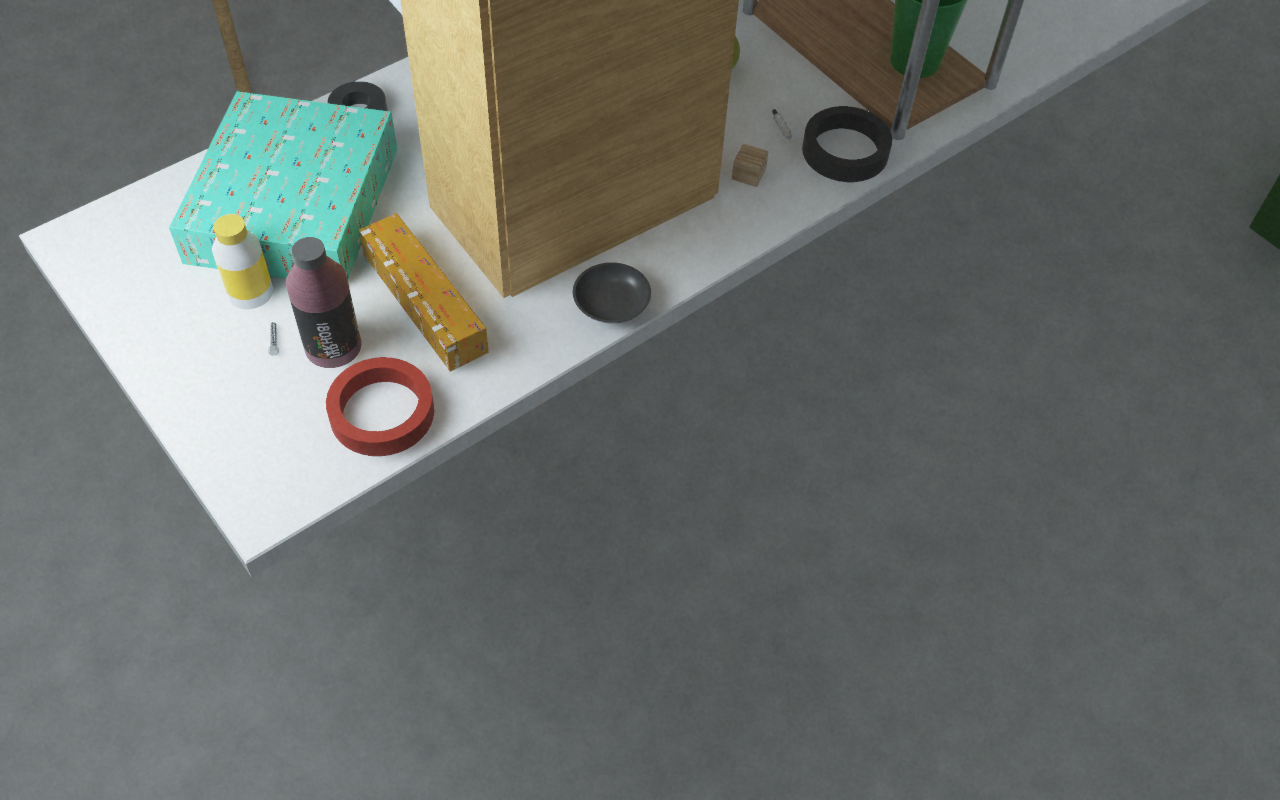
Determine whether the box at [424, 292] is located at a distance greater than 200 cm from the camera. Format: JSON -> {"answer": false}
Depth to the plug at [782, 124], please. [centimetres] Format: JSON -> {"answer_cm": 155}
Is the gap between the camera and the bowl at [611, 292] smaller than 300 cm? Format: JSON -> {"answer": true}
Relative to the camera, is the bottle at [322, 305] farther off than the point at [1243, 632]? Format: JSON -> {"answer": false}
Of the point at [253, 173] and the point at [186, 25], which lies nearer to the camera? Format: JSON -> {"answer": "point at [253, 173]"}
How far does the camera sit from the point at [742, 560] (centimetres)? Format: JSON -> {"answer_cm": 213}
